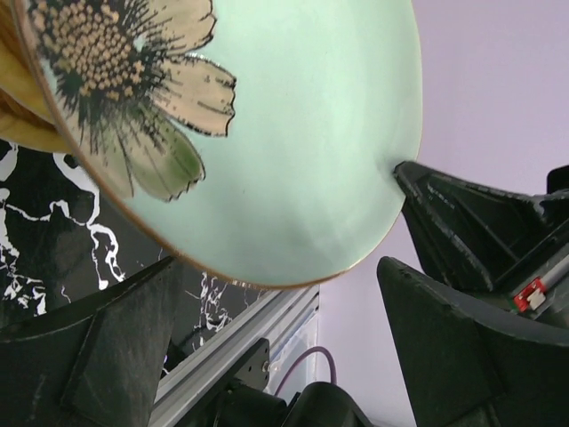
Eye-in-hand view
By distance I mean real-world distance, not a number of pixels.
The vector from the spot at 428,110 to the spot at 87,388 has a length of 52.7 cm.
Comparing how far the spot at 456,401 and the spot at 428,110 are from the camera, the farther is the spot at 428,110.
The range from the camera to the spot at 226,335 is 37.4 cm.
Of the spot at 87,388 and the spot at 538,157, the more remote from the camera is the spot at 538,157.
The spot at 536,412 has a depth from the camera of 5.9 cm.
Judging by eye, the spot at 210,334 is 34.5 cm from the camera.
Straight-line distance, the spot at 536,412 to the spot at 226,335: 34.6 cm.
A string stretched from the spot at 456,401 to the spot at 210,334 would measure 29.9 cm.
